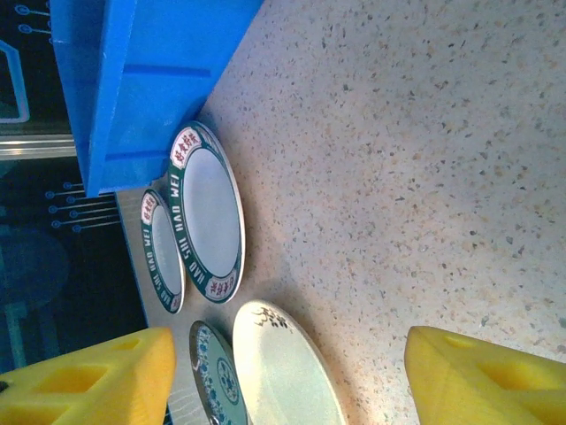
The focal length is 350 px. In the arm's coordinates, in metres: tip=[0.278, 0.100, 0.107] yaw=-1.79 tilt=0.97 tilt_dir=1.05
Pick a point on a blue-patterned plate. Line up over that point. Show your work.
Blue-patterned plate: at (210, 351)
Where the gripper would land: (472, 267)
Gap right in the picture ≈ -0.298 m
Gap up in the picture ≈ -0.195 m
Picture right, in the arm's axes = (cos(yaw), sin(yaw)) = (cos(-1.79), sin(-1.79)) = (-0.217, -0.976)
Picture up, in the arm's axes = (-sin(yaw), cos(yaw)) = (0.976, -0.217)
Move = gap right × picture right + gap up × picture up = -0.298 × (-0.217, -0.976) + (-0.195) × (0.976, -0.217) = (-0.126, 0.333) m
Target = tip + move = (0.278, 0.100) + (-0.126, 0.333) = (0.152, 0.433) m
Distance to move = √((-0.126)² + 0.333²) = 0.356 m
Lined up to begin with (within 0.02 m)? 0.356 ≥ 0.02, so no
